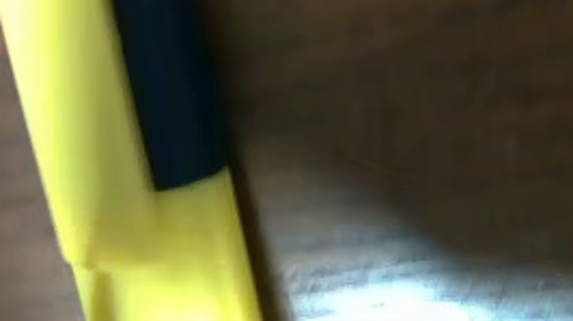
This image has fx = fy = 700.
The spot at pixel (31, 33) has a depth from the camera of 9.1 centimetres.
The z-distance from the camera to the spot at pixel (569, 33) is 8.8 centimetres.
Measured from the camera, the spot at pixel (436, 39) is 9.4 centimetres away.
